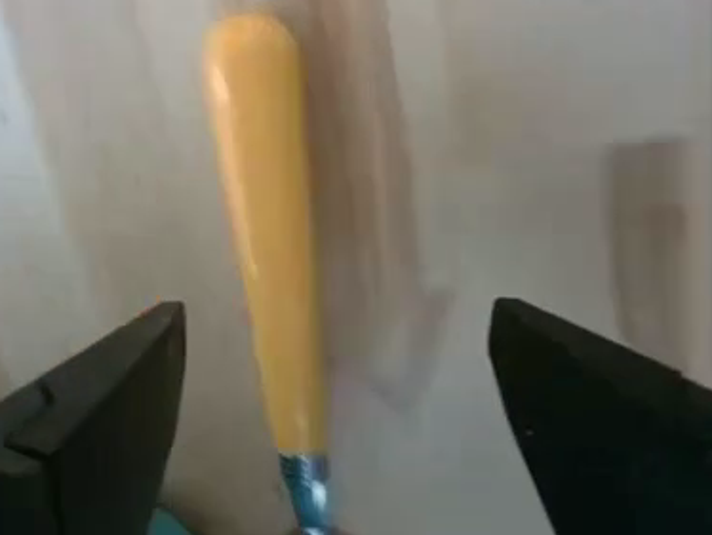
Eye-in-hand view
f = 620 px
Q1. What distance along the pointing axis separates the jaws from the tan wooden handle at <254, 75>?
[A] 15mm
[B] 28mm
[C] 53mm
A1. [B] 28mm

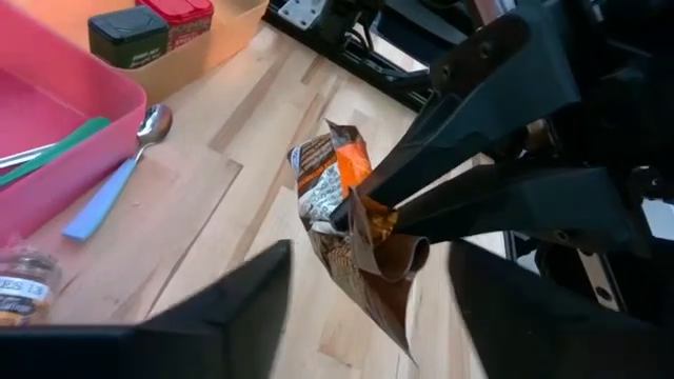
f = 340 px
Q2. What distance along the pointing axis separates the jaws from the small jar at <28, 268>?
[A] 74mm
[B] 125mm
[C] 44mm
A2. [A] 74mm

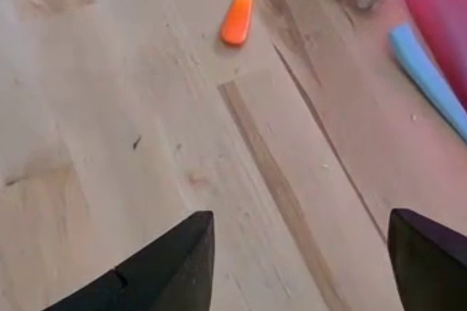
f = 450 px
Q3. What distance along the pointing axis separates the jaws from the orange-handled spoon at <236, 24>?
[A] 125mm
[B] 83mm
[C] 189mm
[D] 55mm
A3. [C] 189mm

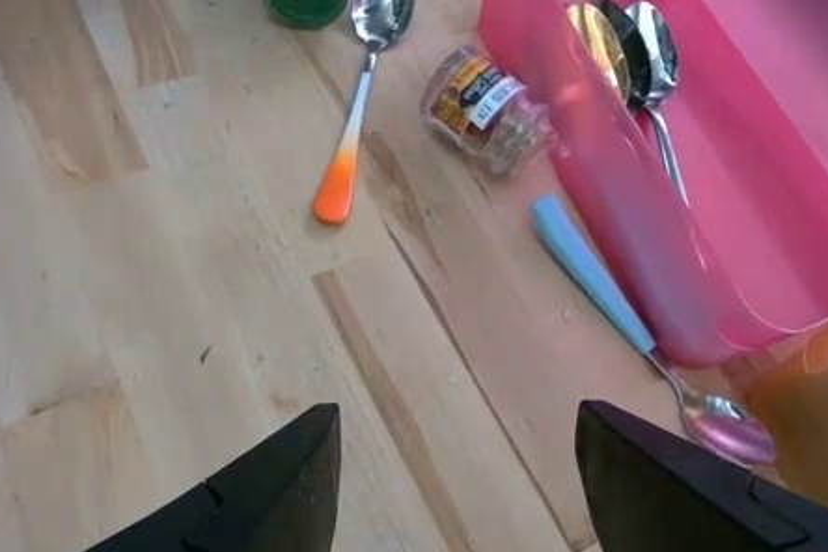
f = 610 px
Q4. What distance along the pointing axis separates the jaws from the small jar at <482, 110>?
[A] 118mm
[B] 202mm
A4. [B] 202mm

